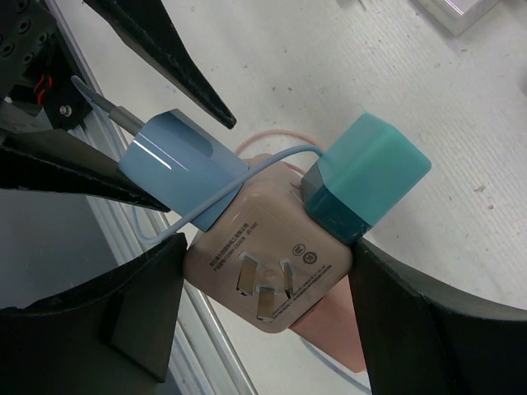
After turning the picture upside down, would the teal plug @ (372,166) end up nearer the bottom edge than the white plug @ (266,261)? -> Yes.
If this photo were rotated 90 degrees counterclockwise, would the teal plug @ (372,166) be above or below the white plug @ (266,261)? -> Above.
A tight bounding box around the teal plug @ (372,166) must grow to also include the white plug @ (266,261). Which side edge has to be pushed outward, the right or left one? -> Left.
